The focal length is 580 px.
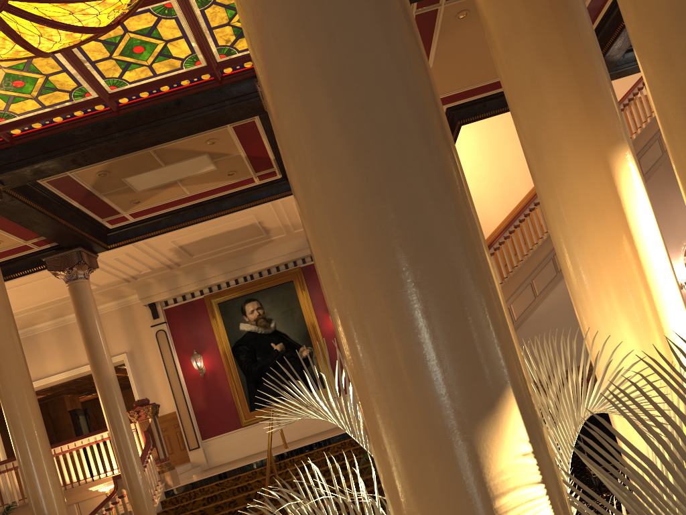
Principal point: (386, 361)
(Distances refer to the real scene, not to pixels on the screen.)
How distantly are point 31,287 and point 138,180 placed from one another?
5.02 metres

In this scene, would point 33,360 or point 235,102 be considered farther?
point 33,360

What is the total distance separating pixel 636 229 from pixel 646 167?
11152 mm

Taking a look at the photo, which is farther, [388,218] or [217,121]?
[217,121]

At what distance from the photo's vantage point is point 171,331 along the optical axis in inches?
576

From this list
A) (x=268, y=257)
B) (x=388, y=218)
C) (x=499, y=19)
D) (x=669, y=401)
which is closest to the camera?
(x=388, y=218)

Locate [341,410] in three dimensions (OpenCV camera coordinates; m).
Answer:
(-0.13, 0.14, 1.62)

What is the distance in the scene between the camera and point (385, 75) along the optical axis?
1.07m

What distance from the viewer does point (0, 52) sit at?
16.1ft

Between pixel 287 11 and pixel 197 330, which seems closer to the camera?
pixel 287 11

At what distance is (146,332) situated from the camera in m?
14.9

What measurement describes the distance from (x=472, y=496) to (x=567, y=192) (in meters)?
1.33

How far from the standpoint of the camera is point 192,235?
1201 centimetres

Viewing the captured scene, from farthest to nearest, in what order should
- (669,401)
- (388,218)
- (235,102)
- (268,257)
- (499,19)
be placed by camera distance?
(268,257)
(235,102)
(499,19)
(669,401)
(388,218)

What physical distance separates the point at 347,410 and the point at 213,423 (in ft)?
44.9

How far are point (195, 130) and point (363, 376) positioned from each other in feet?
23.8

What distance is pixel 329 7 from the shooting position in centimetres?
107

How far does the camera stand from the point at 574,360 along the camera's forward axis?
143cm

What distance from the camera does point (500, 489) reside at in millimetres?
1032

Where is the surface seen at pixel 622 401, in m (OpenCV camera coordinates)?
(0.54, 0.09, 1.33)

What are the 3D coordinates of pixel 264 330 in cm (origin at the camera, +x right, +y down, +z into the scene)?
(-314, -79, 1471)

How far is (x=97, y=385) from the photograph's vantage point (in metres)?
9.69

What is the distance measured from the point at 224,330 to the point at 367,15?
1419 centimetres
